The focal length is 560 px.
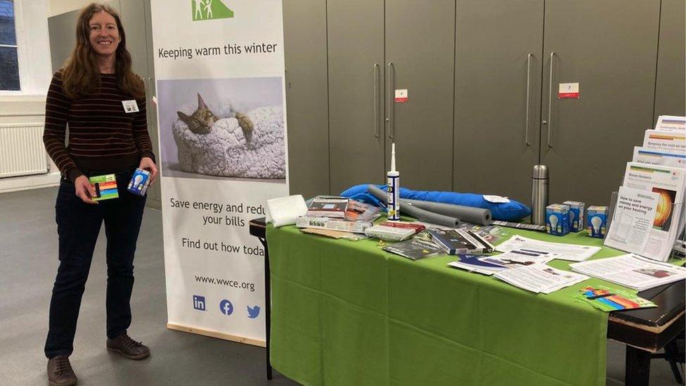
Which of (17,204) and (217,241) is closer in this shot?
(217,241)

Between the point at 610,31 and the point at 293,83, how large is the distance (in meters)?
2.42

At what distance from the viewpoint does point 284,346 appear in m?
2.08

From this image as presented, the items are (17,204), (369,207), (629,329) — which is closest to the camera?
(629,329)

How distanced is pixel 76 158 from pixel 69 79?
30 centimetres

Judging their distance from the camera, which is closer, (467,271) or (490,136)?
(467,271)

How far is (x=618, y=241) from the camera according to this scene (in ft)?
5.29

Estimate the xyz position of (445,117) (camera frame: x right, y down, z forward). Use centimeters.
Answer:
(69, -51, 379)

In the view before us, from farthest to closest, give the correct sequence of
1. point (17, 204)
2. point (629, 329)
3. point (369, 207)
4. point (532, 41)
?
point (17, 204)
point (532, 41)
point (369, 207)
point (629, 329)

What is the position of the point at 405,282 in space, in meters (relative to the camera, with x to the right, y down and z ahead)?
(0.18, 0.25, 1.59)

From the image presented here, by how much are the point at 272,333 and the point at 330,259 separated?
1.66 ft

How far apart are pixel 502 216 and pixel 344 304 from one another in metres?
0.64

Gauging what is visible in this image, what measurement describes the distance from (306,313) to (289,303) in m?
0.09

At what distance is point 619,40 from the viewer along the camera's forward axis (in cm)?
304

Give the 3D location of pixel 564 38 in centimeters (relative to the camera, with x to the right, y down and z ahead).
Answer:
(126, -88, 321)

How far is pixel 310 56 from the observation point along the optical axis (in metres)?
4.46

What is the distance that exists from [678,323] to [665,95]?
214 cm

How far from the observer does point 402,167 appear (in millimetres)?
4113

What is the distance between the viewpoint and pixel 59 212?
86.4 inches

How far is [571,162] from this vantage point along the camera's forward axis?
3314mm

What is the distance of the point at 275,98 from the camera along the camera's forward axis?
2.36 meters

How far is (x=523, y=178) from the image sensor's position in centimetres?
350

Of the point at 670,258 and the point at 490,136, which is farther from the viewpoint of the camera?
the point at 490,136
